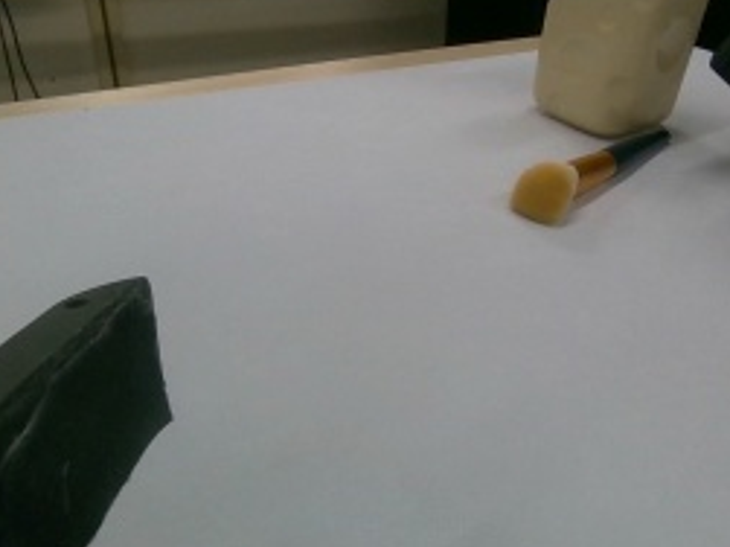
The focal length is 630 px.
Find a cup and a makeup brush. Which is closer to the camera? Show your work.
Cup: pixel (626, 4), depth ≈ 37.9 cm
Makeup brush: pixel (554, 181), depth ≈ 31.7 cm
Comparison: 31.7 < 37.9
Closer to the camera: makeup brush
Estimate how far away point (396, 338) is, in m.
0.240
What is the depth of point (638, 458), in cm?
19.9
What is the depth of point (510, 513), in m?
0.179
